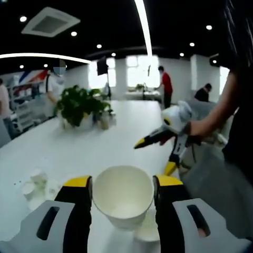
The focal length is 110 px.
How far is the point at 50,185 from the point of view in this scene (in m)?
0.240

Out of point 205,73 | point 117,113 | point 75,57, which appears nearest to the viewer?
point 117,113

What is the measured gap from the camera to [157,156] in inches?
19.04

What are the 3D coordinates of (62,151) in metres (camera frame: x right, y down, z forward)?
(-0.344, 0.133, 0.518)

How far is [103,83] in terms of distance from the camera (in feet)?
15.582

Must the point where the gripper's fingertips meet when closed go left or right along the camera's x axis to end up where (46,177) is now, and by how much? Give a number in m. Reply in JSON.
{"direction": "left", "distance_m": 0.255}

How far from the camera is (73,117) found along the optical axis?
668 mm

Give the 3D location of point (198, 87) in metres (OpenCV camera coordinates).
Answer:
(2.840, -1.542, 3.548)

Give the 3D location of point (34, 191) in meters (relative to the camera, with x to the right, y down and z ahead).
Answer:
(-0.249, 0.178, 0.188)

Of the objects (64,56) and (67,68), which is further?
(67,68)

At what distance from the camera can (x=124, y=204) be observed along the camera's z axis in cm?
10.0

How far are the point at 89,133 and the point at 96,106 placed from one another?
0.613 ft

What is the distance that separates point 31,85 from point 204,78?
7.046 m

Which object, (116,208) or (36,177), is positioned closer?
(116,208)

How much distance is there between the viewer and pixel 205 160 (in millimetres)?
276

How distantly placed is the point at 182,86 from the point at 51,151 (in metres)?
5.158

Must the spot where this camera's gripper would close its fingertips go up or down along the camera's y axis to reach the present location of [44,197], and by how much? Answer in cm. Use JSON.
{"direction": "down", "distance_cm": 12.9}

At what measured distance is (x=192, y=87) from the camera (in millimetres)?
3994

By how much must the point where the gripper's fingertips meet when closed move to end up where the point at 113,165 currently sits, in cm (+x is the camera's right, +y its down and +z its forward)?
(-4.2, 10.6, 31.2)

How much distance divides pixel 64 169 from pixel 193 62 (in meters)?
5.147

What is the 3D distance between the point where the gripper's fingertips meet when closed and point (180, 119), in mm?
241

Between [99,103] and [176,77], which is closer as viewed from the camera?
[99,103]

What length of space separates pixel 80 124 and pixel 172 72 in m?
4.857

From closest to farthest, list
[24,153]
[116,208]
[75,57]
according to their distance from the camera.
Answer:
[116,208]
[24,153]
[75,57]

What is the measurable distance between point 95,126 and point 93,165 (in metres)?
0.453

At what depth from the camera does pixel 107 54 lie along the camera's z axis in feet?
14.757

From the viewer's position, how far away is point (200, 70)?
326.9cm
